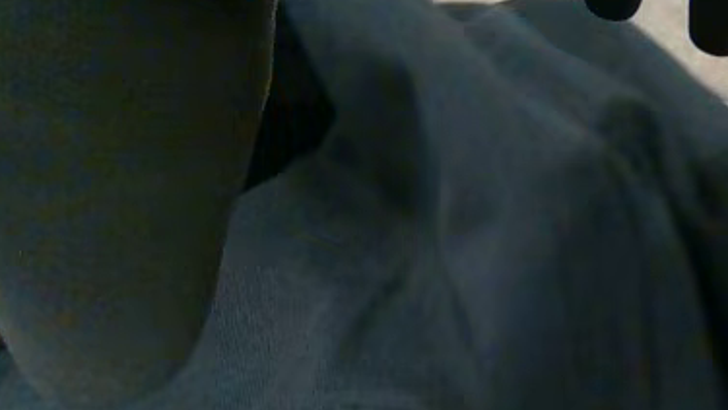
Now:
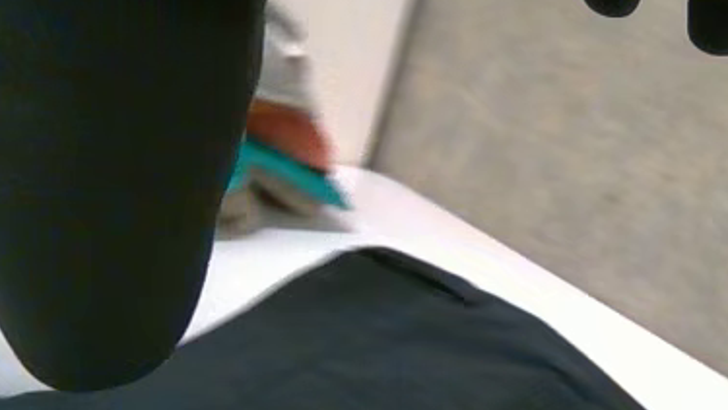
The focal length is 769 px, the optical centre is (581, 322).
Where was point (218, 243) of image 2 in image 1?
hidden
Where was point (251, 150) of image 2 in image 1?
hidden
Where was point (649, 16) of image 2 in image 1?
out of view
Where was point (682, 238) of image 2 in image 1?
out of view
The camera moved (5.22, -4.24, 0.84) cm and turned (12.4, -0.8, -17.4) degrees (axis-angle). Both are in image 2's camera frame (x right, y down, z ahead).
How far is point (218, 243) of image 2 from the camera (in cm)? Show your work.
Match in image 1: hidden, so can't triangulate
Depth ≈ 54.5 cm
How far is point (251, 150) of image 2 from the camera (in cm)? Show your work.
Match in image 1: hidden, so can't triangulate
Depth ≈ 58.6 cm
